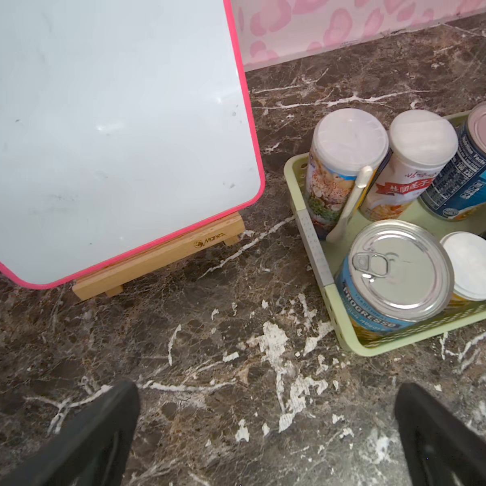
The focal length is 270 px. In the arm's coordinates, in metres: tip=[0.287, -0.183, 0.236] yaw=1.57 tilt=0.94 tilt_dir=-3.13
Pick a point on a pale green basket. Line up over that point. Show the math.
Pale green basket: at (478, 309)
Spot straight below the gripper: (268, 392)
Offset right in the picture ≈ 0.202 m
Offset up in the picture ≈ 0.066 m
Picture right, in the arm's axes = (cos(yaw), sin(yaw)) = (cos(1.57), sin(1.57)) = (0.001, 1.000)
Picture up, in the arm's axes = (-sin(yaw), cos(yaw)) = (-1.000, 0.001)
Move = offset right · picture right + offset up · picture up = 0.202 · (0.001, 1.000) + 0.066 · (-1.000, 0.001) = (-0.066, 0.202) m
Target = tip + move = (0.287, -0.183) + (-0.066, 0.202) = (0.221, 0.019) m
Length of the move = √((-0.066)² + 0.202²) = 0.213 m
Lined up to begin with (within 0.02 m)? 0.213 ≥ 0.02, so no
